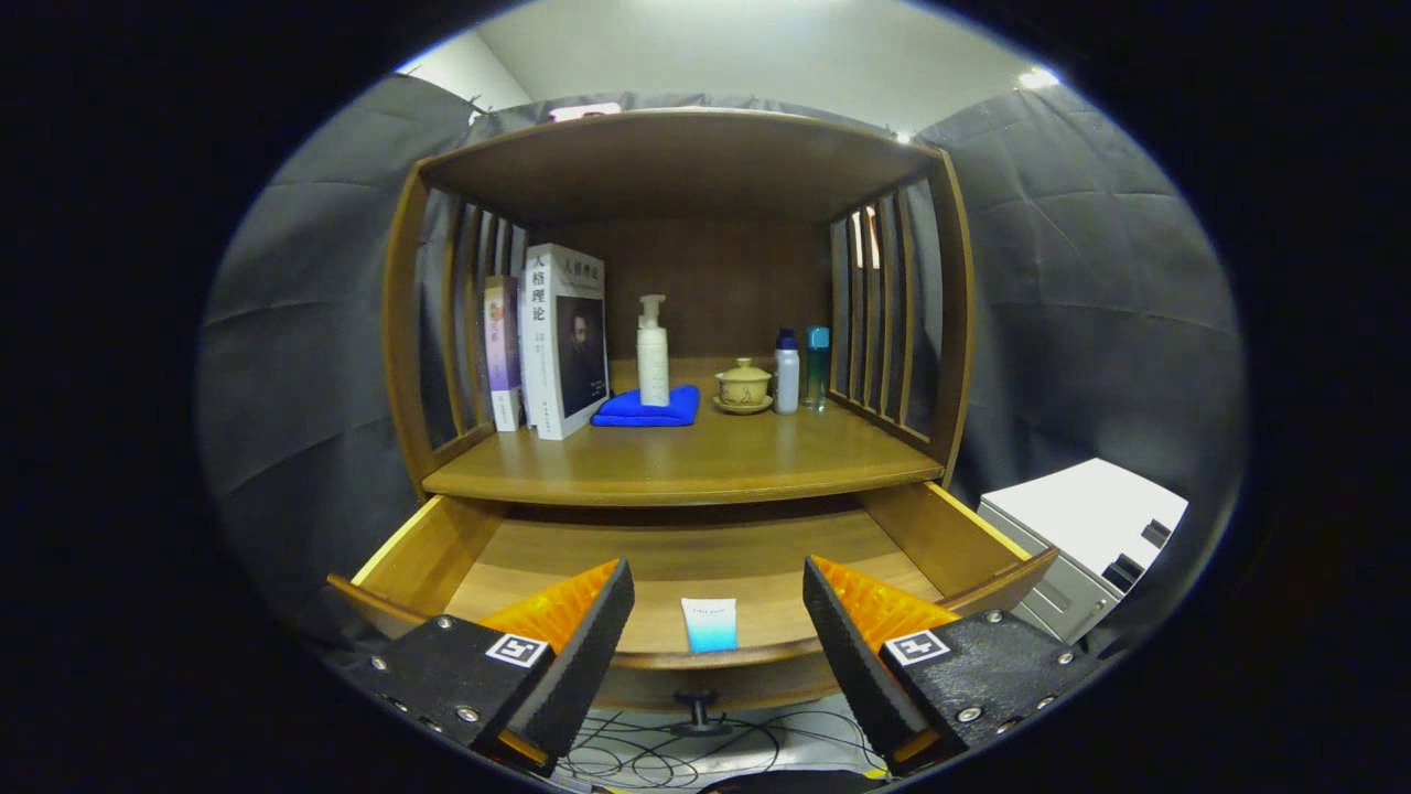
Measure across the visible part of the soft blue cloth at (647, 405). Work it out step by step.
Real span: about 13.4 cm
Edge pixels: (602, 405), (698, 405)
Span in the image = 698 - 602 = 96 px
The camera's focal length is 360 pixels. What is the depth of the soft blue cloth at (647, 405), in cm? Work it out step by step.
Distance from the camera = focal length * real span / span in the image = 360 * 13.4 / 96 = 50.2 cm
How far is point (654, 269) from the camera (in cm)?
56.1
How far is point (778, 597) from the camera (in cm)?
29.1
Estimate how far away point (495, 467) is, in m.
0.322
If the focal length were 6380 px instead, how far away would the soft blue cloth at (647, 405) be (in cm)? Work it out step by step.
Distance from the camera = focal length * real span / span in the image = 6380 * 13.4 / 96 = 890.5 cm
